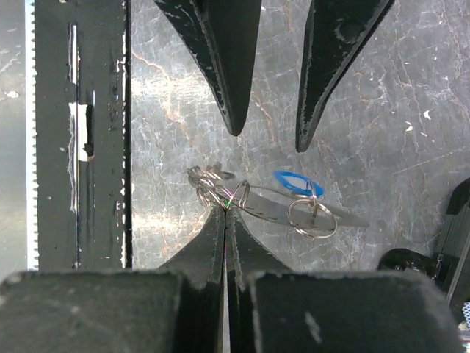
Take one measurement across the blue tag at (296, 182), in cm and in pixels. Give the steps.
Physical size ~ 6.3 cm
Endpoints: (273, 171), (321, 195)
Size in pixels = sqrt((321 - 273)**2 + (195 - 171)**2) = 54 px
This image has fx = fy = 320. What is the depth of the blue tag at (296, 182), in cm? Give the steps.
Depth = focal length * physical size / size in pixels = 320 * 6.3 / 54 = 37.3 cm
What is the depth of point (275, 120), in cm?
37.5
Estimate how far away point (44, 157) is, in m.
0.393
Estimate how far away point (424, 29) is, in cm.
36.1
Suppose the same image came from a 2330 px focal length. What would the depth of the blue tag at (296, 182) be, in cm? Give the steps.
Depth = focal length * physical size / size in pixels = 2330 * 6.3 / 54 = 271.8 cm
